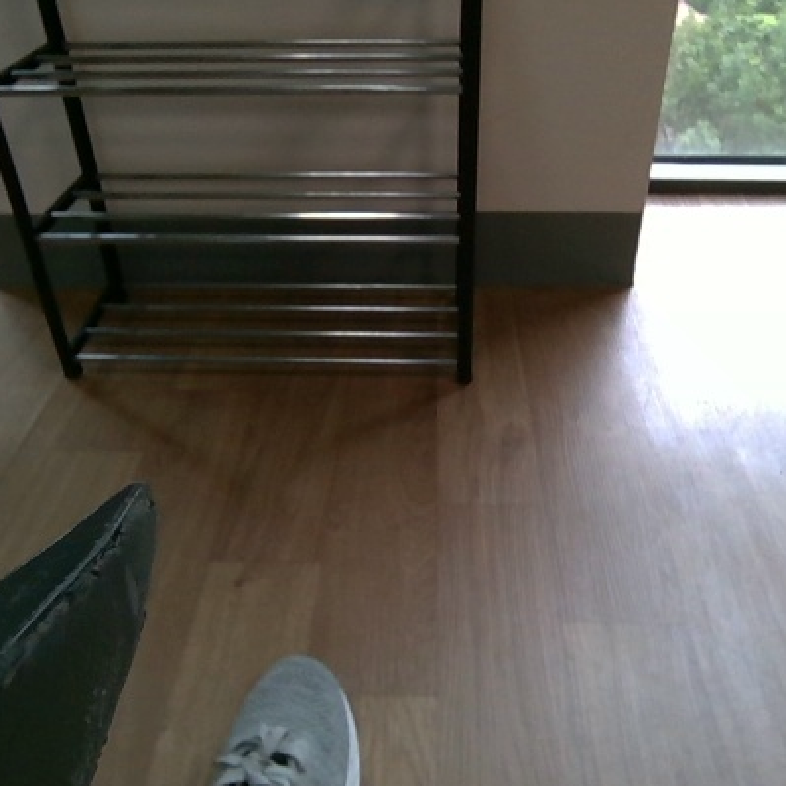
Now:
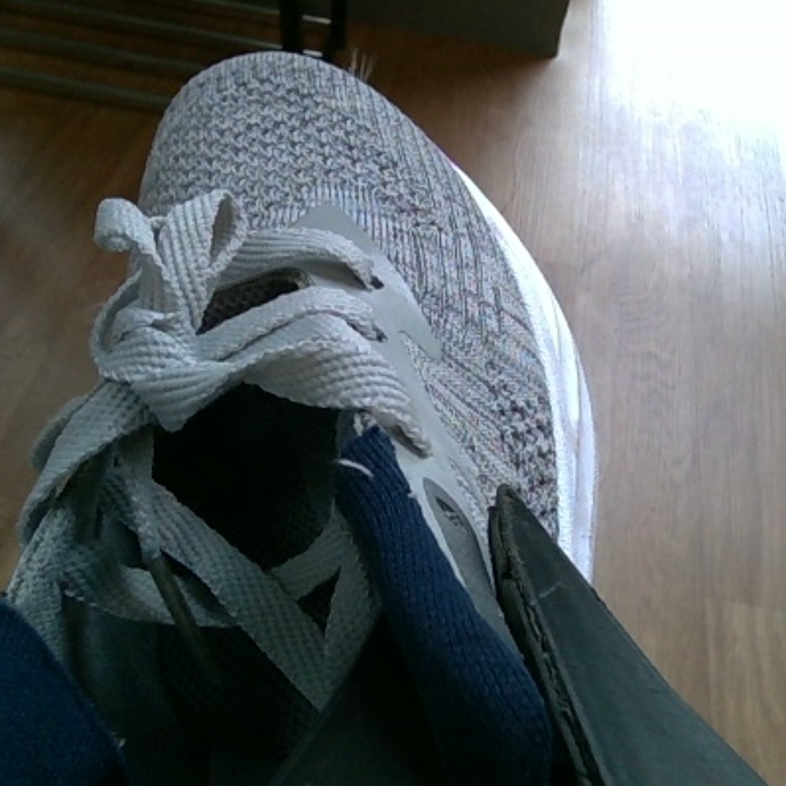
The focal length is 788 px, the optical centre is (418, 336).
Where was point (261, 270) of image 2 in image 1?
moved
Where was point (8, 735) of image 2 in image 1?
out of view
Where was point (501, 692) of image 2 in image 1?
on the gripper
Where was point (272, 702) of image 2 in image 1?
out of view
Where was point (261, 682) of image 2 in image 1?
out of view
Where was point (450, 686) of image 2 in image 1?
on the gripper
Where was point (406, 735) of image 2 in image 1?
on the gripper
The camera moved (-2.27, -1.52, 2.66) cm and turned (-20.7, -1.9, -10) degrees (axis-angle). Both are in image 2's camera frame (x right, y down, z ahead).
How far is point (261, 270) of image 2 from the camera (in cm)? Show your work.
Match in image 1: it moved, so can't triangulate
Depth by eye ~ 10.8 cm
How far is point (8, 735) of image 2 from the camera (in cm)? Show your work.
Match in image 1: out of view, so can't triangulate
Depth by eye ~ 8.1 cm
